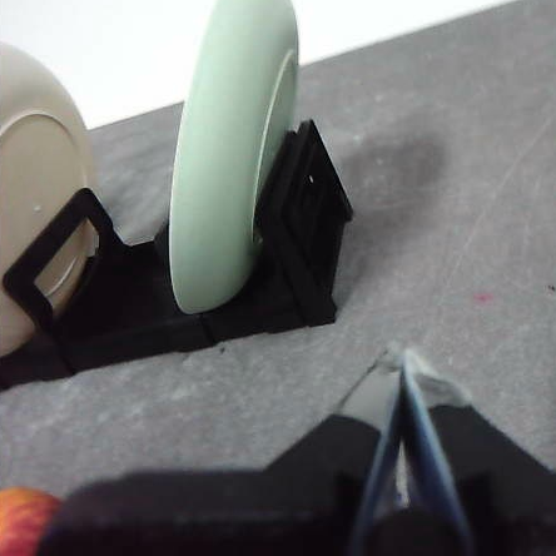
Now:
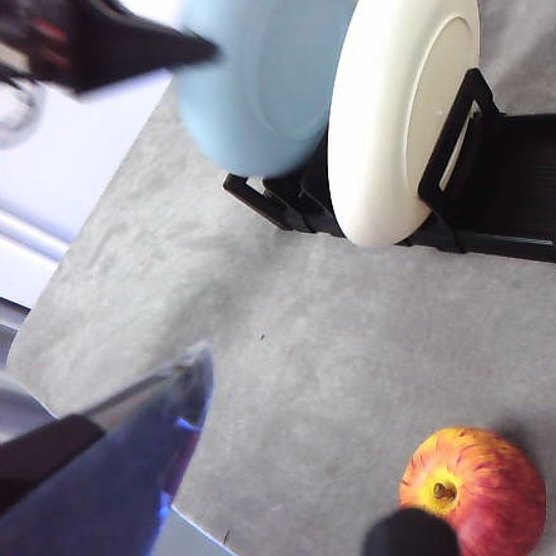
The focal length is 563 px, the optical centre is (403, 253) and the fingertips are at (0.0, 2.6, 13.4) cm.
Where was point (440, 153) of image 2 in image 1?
[36, 251]
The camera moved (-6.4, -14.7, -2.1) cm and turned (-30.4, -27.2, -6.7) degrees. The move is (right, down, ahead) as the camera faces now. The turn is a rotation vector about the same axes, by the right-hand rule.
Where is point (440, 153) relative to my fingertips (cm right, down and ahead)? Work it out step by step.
In image 1: (36, 251)
Lens distortion: small
With the camera's turn undone = (36, 251) rotated by (30.4, 27.2, 6.7) degrees = (341, -84)
Parallax in y = -84 - 153 = -237 px
Pixels from centre = -84 - 253 = -337 px
Depth = (focal length * move down - pixels from centre * move ahead) / parallax = (563 * (-14.7) - (-337) * (-2.1)) / (-237) = (-8276.1 - 707.7) / (-237) = -8983.8 / (-237) = 37.9 cm
Right of the camera = (x - centre x) * depth / focal length = (440 - 403) * 37.9 / 563 = 2.5 cm
Down from the camera = (y - centre y) * depth / focal length = (153 - 253) * 37.9 / 563 = -6.7 cm
Offset = (right, down, depth) - fingertips = (2.5, -6.7, 37.9) - (0.0, 2.6, 13.4) = (2.5, -9.3, 24.5) cm
Is that point where the fingertips would close? no
